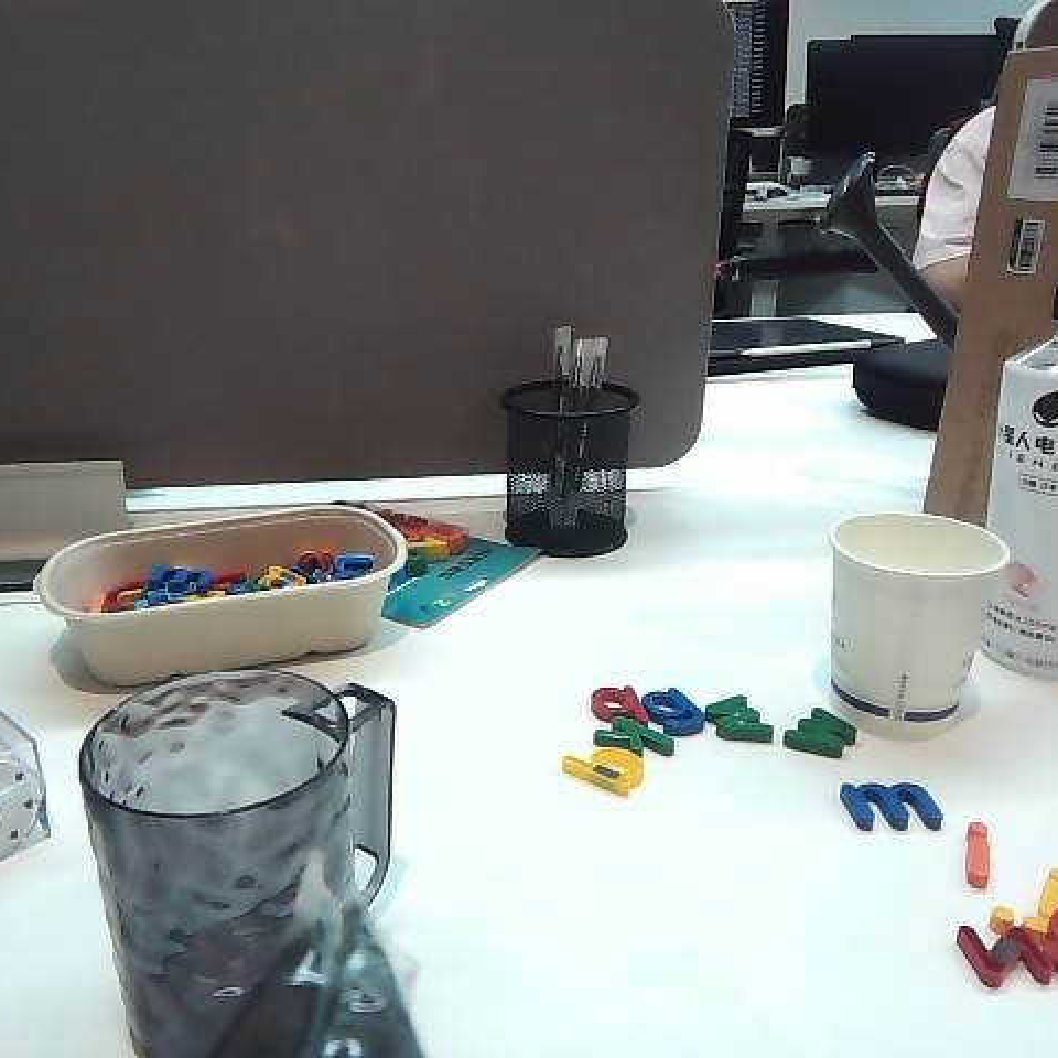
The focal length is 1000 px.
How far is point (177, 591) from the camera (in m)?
0.552
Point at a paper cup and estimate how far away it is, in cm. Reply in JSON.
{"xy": [915, 620], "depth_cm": 42.1}
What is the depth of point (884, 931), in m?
0.341
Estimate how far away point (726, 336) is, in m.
1.248
